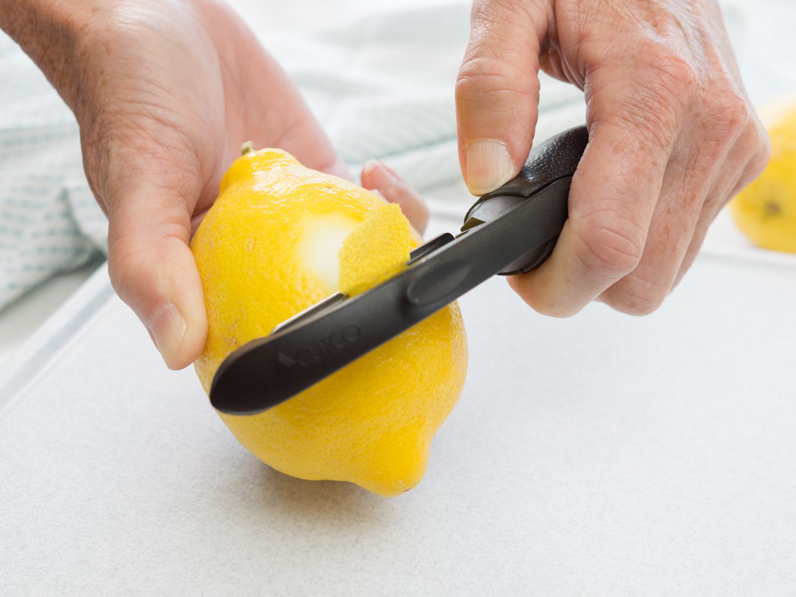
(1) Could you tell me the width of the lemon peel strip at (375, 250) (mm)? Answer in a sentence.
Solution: The physical width of the lemon peel strip at (375, 250) comes out to 17 millimetres.
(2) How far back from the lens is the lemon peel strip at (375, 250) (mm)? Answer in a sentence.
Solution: Seen from the camera, the lemon peel strip at (375, 250) lies at a depth of 292 millimetres.
